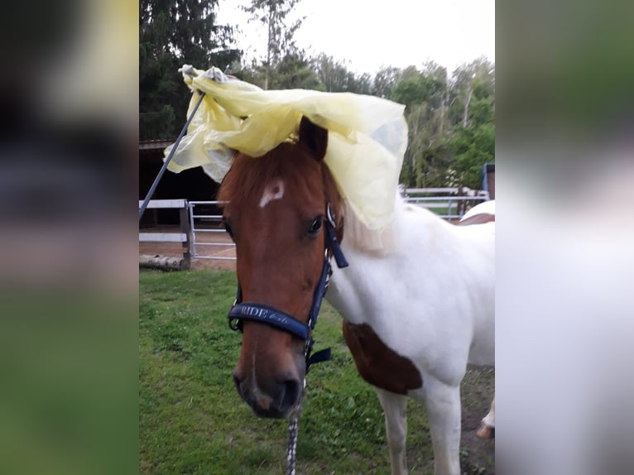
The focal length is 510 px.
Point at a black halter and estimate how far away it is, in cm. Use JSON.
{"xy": [287, 319], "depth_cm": 102.6}
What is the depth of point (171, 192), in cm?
141.1
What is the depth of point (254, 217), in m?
1.057
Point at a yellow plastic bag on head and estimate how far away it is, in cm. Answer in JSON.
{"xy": [279, 121], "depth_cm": 110.1}
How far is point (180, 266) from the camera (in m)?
1.519
